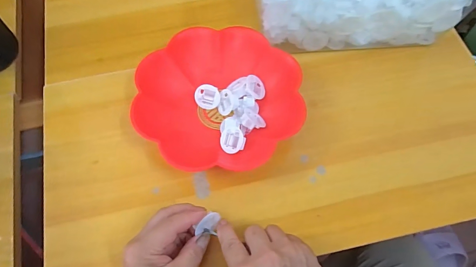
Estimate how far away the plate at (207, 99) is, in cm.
38.4
